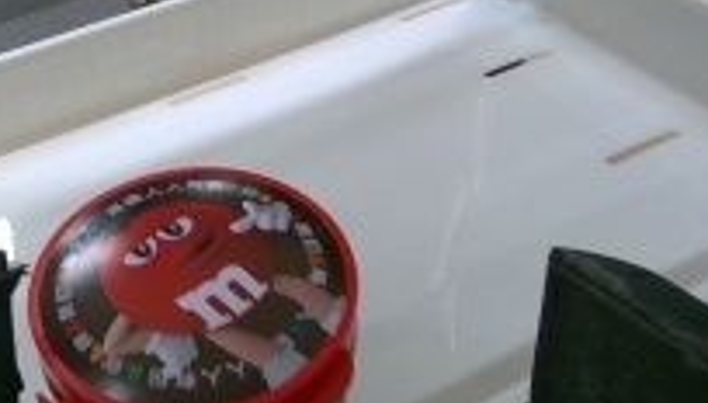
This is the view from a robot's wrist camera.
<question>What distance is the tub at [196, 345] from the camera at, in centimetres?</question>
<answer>12.8 cm</answer>
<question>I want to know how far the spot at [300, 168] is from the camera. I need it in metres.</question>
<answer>0.285 m</answer>
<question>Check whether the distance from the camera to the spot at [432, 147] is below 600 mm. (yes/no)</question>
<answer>yes</answer>
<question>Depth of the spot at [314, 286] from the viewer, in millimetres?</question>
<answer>139 mm</answer>
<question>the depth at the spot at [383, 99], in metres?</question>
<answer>0.321 m</answer>
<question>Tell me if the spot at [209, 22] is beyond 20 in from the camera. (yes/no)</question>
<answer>no</answer>
